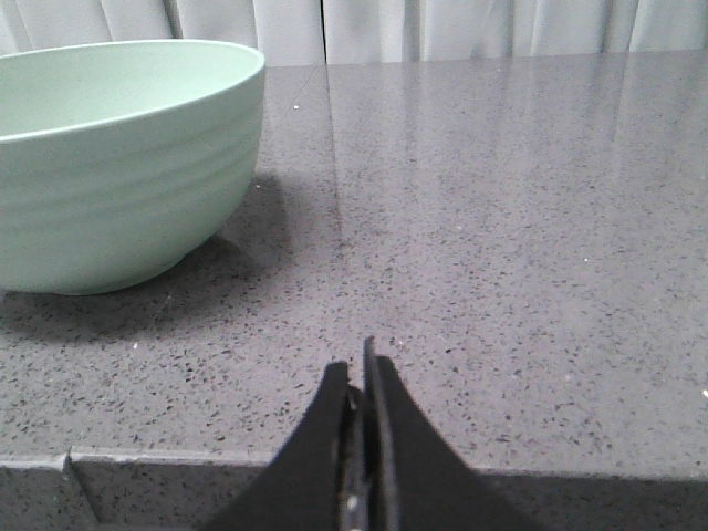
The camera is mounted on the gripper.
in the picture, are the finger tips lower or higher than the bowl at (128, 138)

Lower.

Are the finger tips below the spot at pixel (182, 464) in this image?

No.

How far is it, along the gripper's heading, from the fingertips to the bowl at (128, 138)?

Approximately 10.3cm.

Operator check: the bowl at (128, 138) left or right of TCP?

Left.

